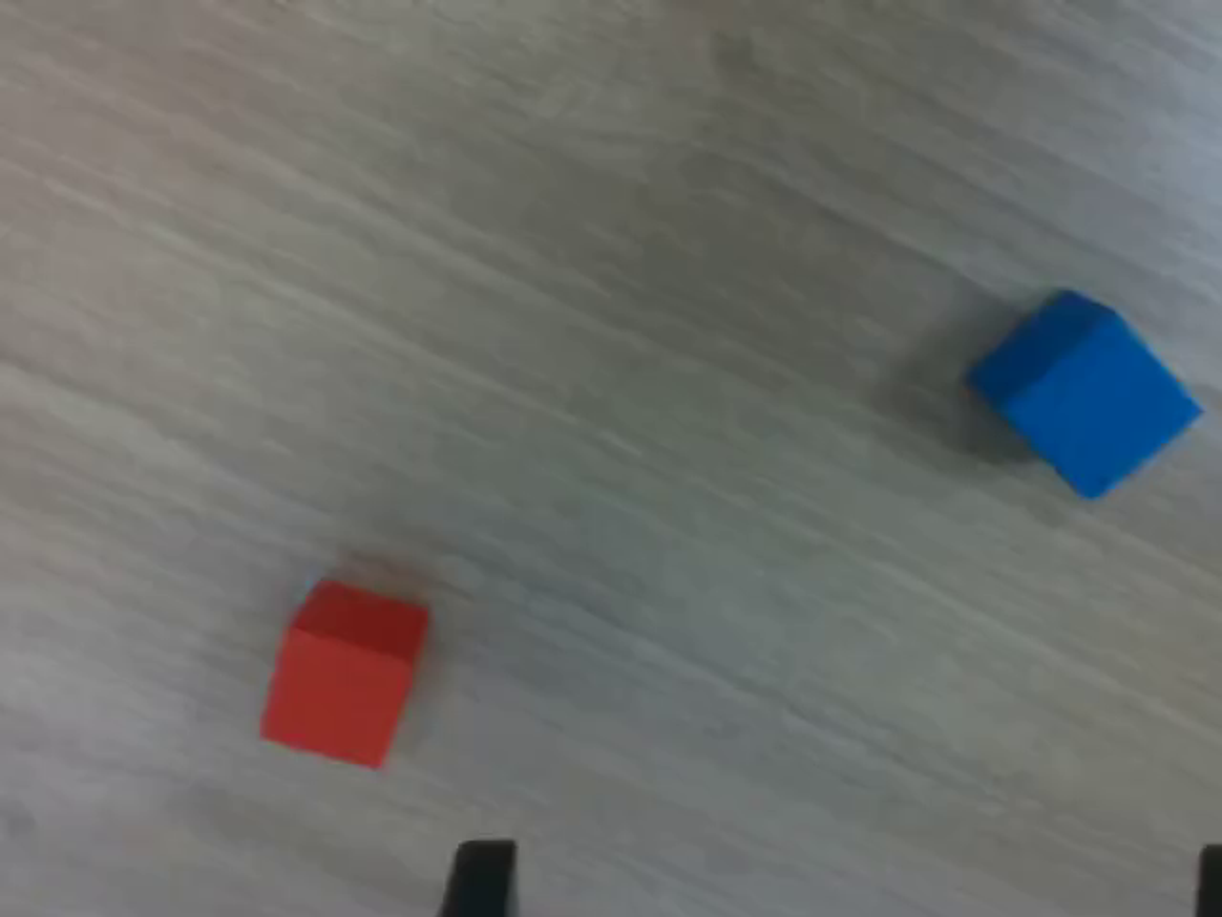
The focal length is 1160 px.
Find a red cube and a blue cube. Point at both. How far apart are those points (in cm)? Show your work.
Red cube: pixel (346, 667), depth ≈ 22.8 cm
Blue cube: pixel (1075, 381), depth ≈ 20.8 cm
Gap across the image ≈ 14.4 cm
Depth gap = 22.8 - 20.8 = 2.0 cm
Distance = √(gap across the image² + depth gap²) = √(14.4² + 2.0²) = 14.5 cm
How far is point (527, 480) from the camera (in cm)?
24.3
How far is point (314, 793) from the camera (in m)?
0.27
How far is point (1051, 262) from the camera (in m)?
0.23
